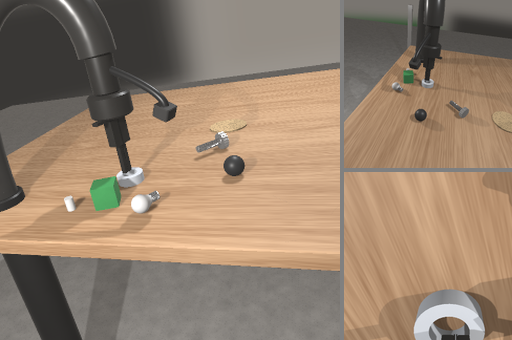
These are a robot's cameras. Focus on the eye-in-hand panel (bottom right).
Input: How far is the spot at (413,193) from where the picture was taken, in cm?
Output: 13.6cm.
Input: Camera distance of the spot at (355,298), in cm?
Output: 17.7cm.
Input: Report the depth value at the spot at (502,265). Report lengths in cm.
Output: 14.9cm.
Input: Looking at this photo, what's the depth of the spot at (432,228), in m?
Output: 0.144m.
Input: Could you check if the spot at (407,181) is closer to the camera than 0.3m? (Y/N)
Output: Y.
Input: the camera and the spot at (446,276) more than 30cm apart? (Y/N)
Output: N.
